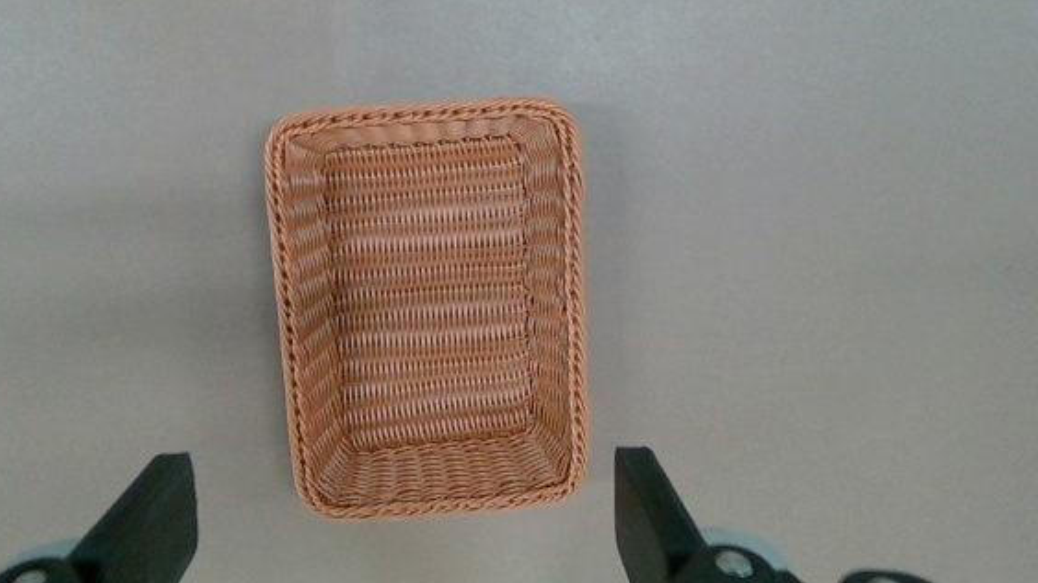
How far off is the basket from whoever took this picture? Use cm. No need to be exact. Say it as you would aloud.
Sixty-two centimetres
Longest visible extent of the basket? Use cm. No need to be exact. Say it as you would aloud.
Thirty-four centimetres
I need the width of the basket. Use cm. No need to be exact. Say it as you would aloud.
Twenty-four centimetres
